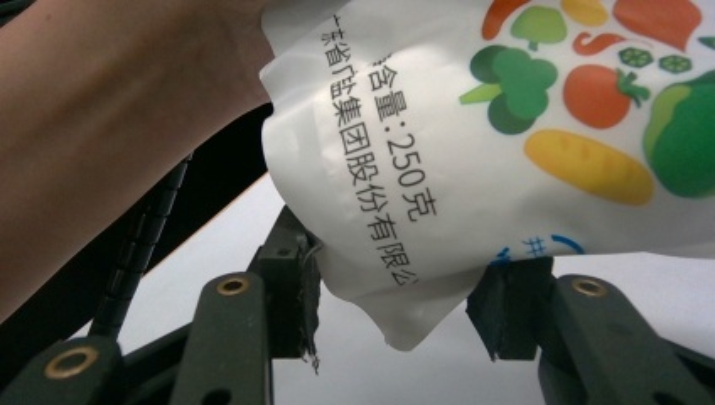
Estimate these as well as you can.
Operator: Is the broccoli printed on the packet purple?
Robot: Green
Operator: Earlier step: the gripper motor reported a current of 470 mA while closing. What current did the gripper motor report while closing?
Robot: The gripper motor reported a current of 470 mA.
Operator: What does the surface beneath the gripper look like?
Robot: A plain white surface
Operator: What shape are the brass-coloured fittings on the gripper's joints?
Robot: Round
Operator: Which is further into the scene, the pouch at pixel (422, 169) or the spot at (378, 367)?
Robot: spot at (378, 367)
